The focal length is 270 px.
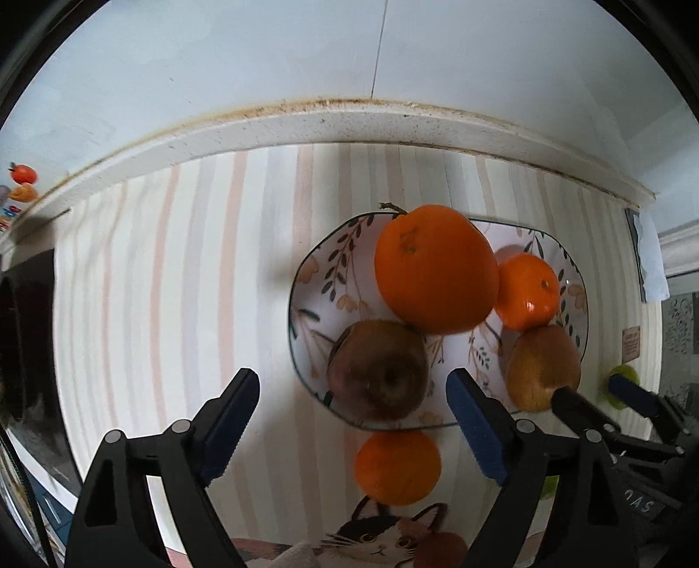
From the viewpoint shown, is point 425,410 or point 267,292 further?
point 267,292

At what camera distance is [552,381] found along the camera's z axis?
0.444 feet

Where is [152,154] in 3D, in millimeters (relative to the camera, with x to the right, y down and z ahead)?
(-201, -143, 186)

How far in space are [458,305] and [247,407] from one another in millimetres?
117

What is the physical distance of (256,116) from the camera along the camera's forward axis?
7.04 inches

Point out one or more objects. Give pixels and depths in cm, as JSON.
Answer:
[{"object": "white wall ledge", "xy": [349, 118], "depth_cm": 19.2}, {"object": "dark reddish apple", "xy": [378, 376], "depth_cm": 13.8}, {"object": "floral plate", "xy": [314, 280], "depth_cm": 18.6}, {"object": "red-yellow apple", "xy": [544, 367], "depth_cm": 14.0}, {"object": "small orange", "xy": [397, 468], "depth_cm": 14.8}]

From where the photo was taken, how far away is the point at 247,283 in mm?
205

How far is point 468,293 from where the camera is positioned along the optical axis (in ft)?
0.452

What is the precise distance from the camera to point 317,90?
16.9cm

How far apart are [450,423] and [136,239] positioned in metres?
0.331

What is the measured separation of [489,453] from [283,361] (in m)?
0.165

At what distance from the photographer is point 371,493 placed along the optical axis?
0.151 meters

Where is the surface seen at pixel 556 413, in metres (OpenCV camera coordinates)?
(0.120, 0.069, 0.112)

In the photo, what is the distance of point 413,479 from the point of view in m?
0.145

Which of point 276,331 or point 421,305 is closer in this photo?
point 421,305

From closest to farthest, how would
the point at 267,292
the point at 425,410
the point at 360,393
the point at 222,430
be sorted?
the point at 222,430, the point at 360,393, the point at 425,410, the point at 267,292

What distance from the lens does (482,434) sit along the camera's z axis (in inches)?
2.94

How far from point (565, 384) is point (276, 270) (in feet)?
0.764
